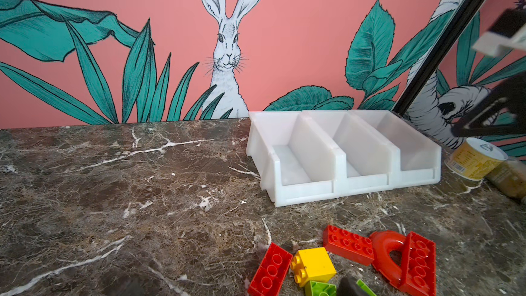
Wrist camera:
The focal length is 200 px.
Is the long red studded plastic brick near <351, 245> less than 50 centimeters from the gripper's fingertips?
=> yes
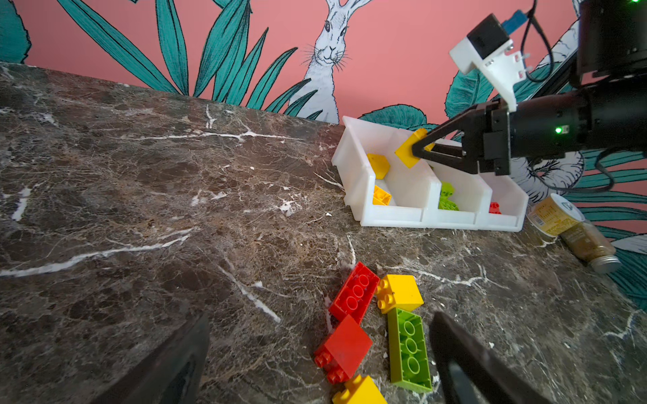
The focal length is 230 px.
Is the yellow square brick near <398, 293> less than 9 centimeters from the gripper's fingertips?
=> no
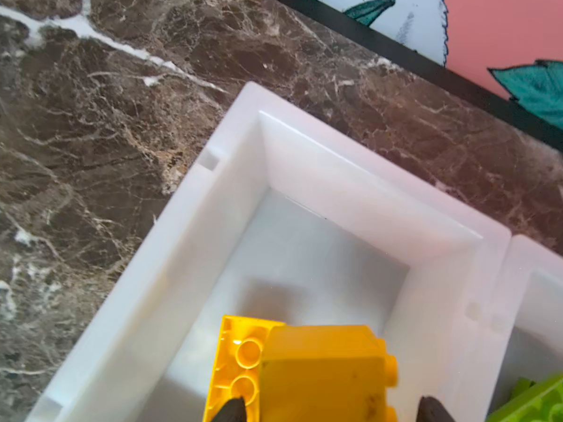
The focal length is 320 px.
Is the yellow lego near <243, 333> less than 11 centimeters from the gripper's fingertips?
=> yes
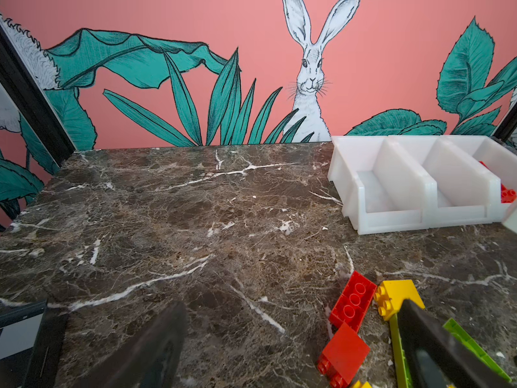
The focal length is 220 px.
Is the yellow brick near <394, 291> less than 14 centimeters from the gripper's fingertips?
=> no
